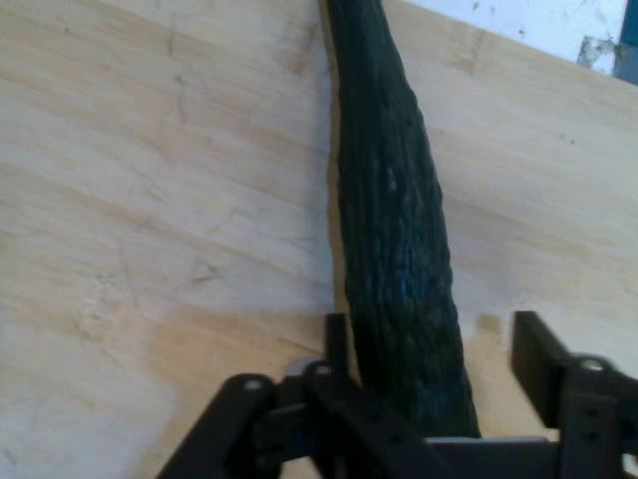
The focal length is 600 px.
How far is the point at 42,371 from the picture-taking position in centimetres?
22.2

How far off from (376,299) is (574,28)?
153 millimetres

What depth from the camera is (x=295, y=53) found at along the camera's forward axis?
0.244 metres

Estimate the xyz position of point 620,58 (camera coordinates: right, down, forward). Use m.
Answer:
(0.126, -0.075, 0.254)

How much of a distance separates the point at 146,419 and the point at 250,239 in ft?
0.248

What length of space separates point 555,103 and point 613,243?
59 mm

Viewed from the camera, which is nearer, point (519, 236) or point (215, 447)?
point (215, 447)

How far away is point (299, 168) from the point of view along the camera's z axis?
236 millimetres

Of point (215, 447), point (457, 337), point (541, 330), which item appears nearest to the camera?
point (215, 447)

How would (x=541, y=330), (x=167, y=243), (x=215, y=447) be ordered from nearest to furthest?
(x=215, y=447), (x=541, y=330), (x=167, y=243)

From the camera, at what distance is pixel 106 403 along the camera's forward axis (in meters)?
0.220

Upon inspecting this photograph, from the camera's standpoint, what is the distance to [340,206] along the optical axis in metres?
0.218

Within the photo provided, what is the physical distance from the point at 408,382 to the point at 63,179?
15.0 centimetres

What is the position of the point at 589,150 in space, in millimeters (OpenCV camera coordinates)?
(105, -35, 237)

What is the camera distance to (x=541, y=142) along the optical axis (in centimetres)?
23.8

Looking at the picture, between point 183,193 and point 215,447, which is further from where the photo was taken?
point 183,193

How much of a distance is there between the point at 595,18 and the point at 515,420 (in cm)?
17.0

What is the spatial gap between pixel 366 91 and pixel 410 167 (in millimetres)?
33

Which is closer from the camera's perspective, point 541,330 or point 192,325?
point 541,330

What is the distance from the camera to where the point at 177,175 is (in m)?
0.235

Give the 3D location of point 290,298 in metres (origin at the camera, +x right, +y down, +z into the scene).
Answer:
(-0.011, 0.023, 0.227)

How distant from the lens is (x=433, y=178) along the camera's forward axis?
206mm

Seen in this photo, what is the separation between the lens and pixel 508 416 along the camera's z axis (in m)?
0.221
